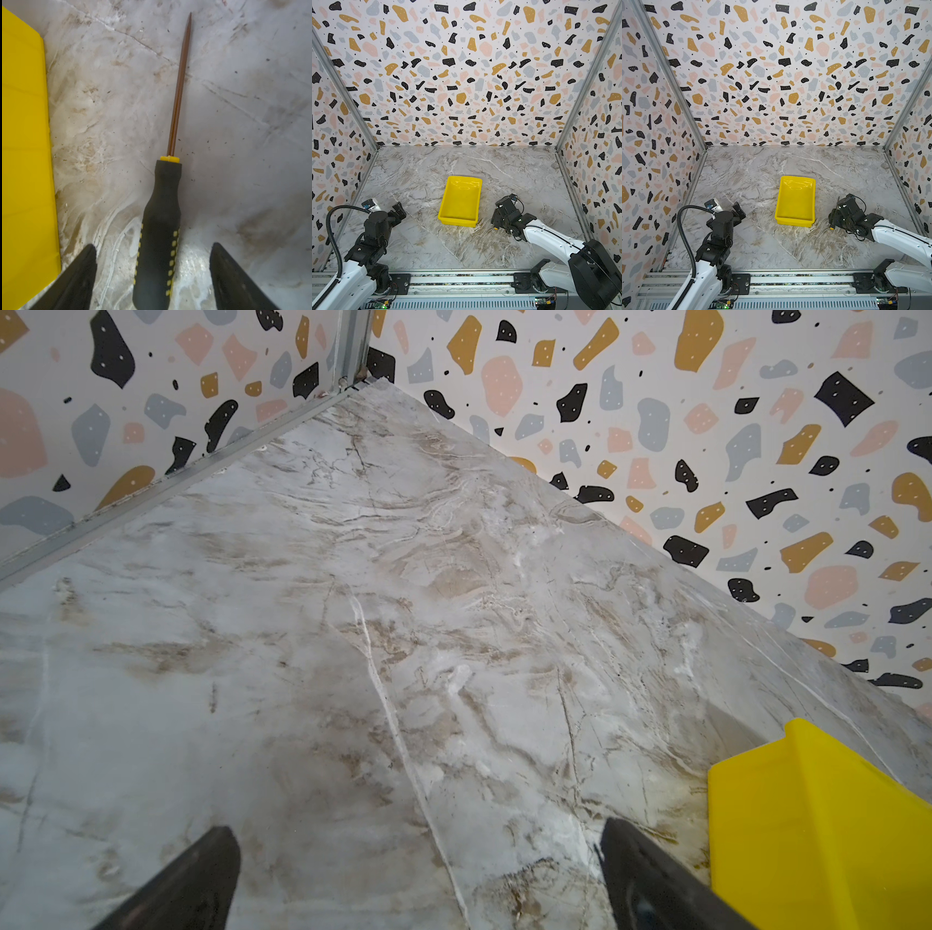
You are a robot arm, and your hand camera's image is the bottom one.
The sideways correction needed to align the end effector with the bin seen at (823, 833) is 217 millimetres right.
